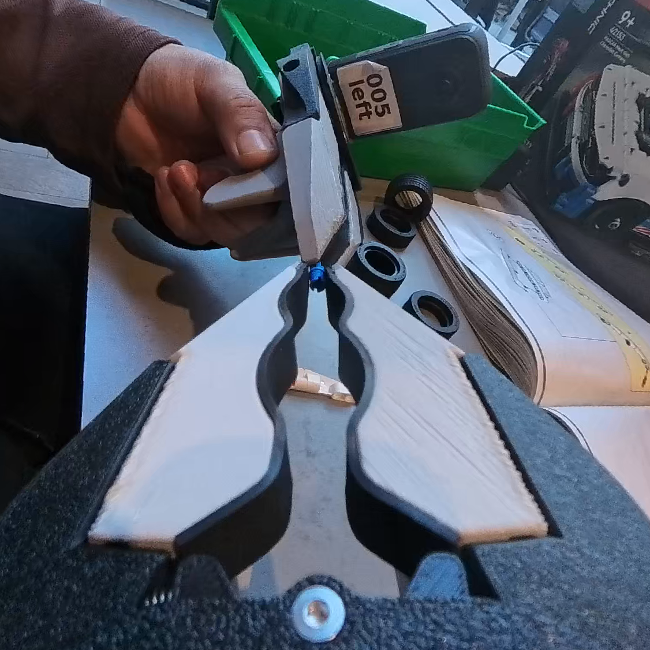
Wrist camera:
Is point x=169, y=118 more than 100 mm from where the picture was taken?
Yes

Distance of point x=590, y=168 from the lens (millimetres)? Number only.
529

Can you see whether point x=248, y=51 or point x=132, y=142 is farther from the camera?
point x=248, y=51

